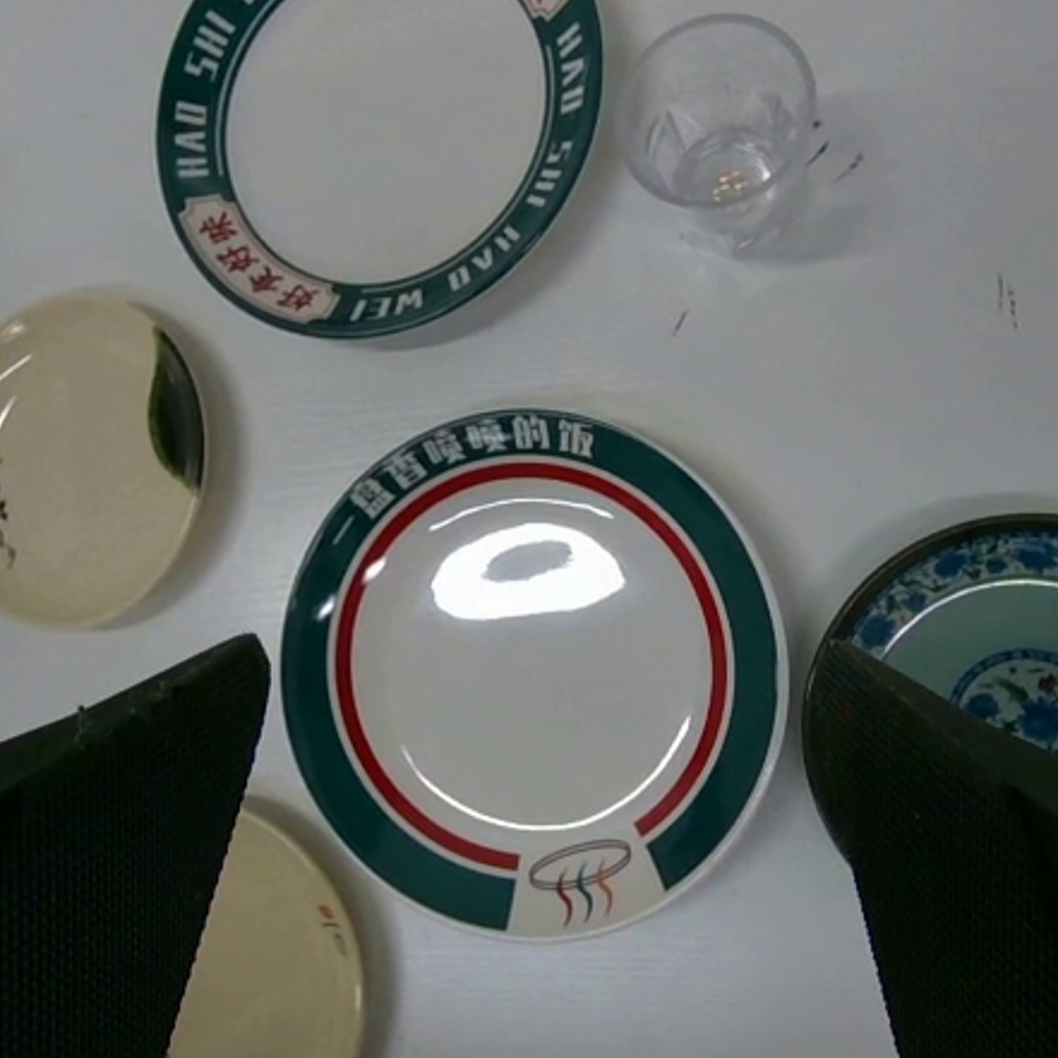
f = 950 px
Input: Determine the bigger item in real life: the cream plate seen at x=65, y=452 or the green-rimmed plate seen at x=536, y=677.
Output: green-rimmed plate
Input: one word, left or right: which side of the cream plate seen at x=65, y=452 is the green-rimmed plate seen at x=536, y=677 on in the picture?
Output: right
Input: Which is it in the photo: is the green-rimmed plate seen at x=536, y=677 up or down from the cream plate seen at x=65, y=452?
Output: down
